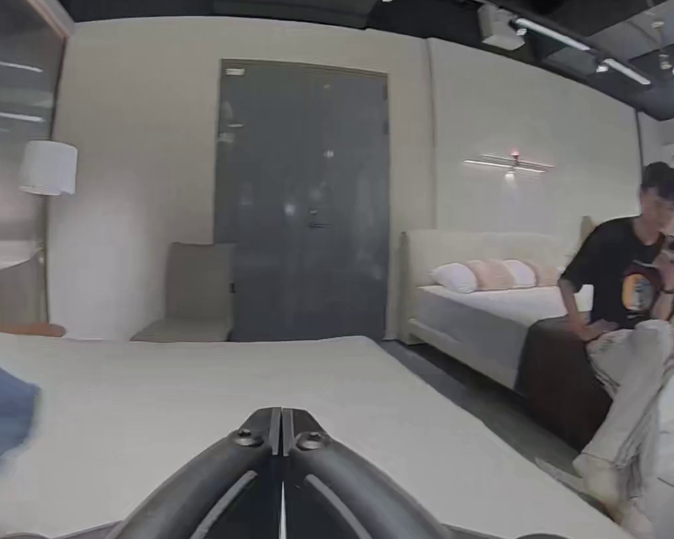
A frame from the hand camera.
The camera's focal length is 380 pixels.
(1) What distance separates point 457,397 from the camera?
Solution: 2.02 m.
(2) Depth order question: does point 588,99 come after point 125,500 going away from the camera? True or false?
Solution: True.
(3) Does point 613,149 or point 269,287 sit farther from the camera?
Solution: Point 613,149.
(4) How far away from the viewer does point 340,69 sit?
Solution: 2.88 m.
(5) How far does point 391,274 lie from the point of view of this shot?
Solution: 3.17 m.
